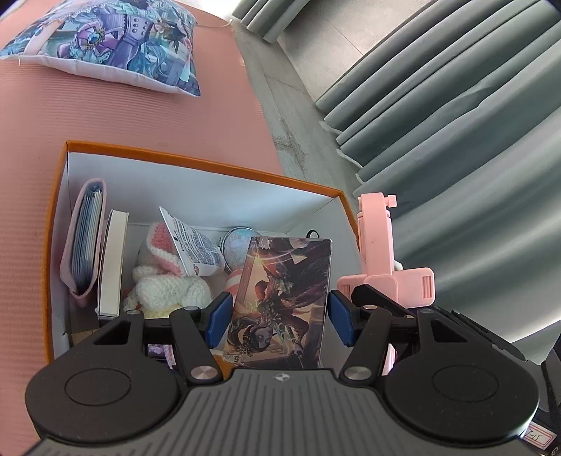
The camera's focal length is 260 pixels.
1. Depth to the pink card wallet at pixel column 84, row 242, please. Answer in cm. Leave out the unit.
13.0
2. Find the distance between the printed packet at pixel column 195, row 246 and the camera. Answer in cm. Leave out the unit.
21.6
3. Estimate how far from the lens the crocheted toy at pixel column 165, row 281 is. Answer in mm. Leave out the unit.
172
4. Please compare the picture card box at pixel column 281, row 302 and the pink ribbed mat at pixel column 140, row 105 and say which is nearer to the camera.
picture card box
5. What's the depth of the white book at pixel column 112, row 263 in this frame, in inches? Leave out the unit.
6.1
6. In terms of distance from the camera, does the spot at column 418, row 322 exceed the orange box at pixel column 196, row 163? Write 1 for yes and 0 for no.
0
